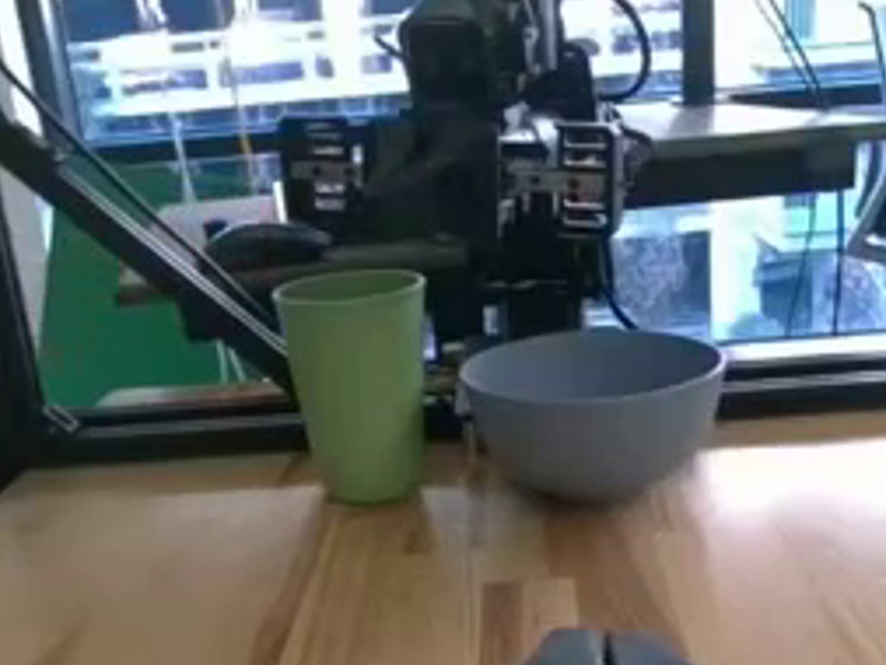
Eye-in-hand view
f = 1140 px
I need the width of the green cup. I need it in centimeters.
Answer: about 7.2 centimeters
Determine the length of the green cup. I need it in centimeters.
Answer: about 13.7 centimeters
the depth at the green cup, in centimeters?
Answer: about 61.8 centimeters
From the bowl at x=590, y=453, how far is the green cup at x=348, y=313, in centimeters?
Answer: about 15.2 centimeters
